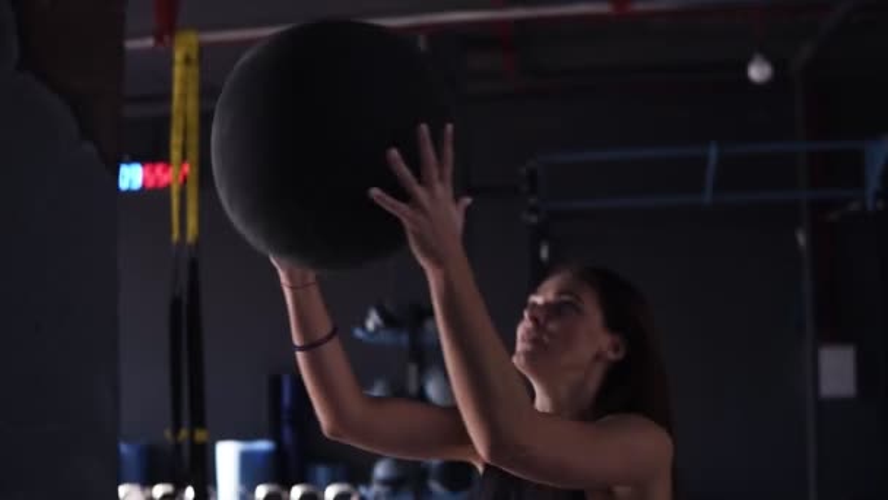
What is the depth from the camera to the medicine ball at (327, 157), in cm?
121.0
